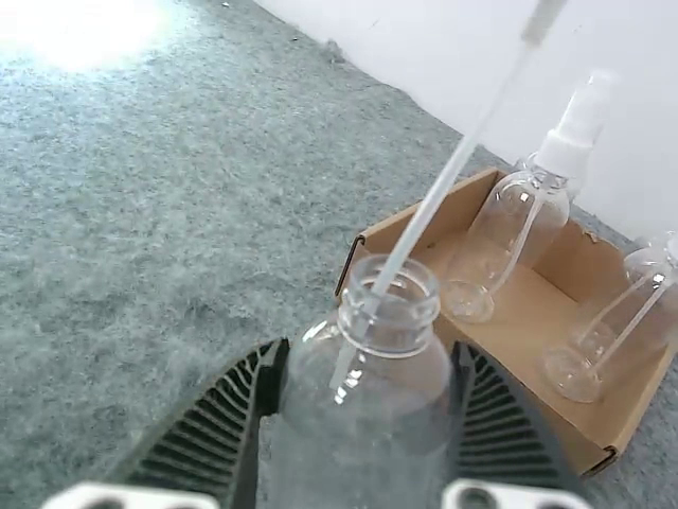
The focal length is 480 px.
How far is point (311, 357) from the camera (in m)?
0.120
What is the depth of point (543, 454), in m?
0.086
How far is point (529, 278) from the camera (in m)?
0.334
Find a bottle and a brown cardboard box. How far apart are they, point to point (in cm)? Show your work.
Bottle: at (363, 444), depth ≈ 11.1 cm
Brown cardboard box: at (580, 262), depth ≈ 31.3 cm
Offset in the image plane ≈ 15.7 cm
Depth offset = 31.3 − 11.1 = 20.2 cm
Distance = √(offset in the image plane² + depth offset²) = √(15.7² + 20.2²) = 25.6 cm
